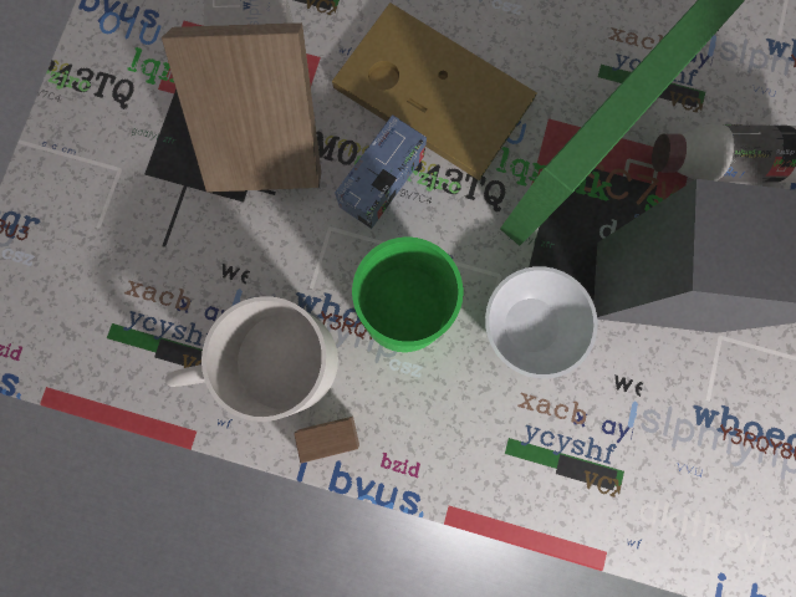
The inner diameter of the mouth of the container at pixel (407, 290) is 6.5 centimeters.
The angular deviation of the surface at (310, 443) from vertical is 90°.
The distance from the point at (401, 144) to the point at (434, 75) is 8.4 centimeters.
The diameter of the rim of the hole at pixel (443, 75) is 0.8 centimeters.
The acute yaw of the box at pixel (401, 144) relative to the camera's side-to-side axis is 55°.
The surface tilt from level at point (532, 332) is 0°.
